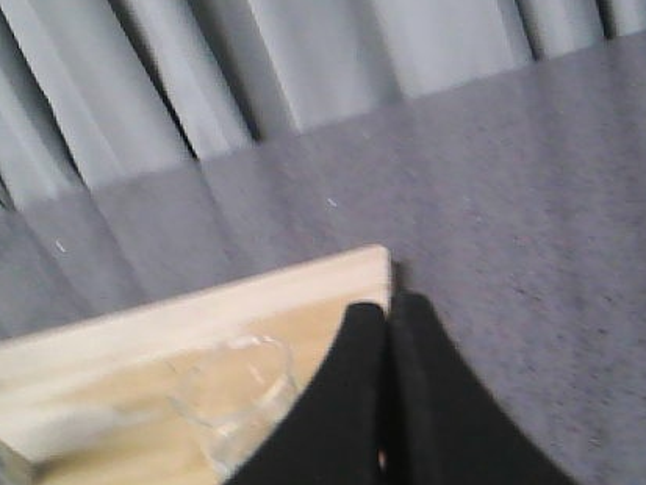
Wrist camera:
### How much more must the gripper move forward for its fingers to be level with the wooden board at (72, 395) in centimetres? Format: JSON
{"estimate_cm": 26.8}

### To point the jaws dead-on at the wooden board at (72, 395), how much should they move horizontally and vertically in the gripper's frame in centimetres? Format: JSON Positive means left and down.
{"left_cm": 18.1, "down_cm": 21.9}

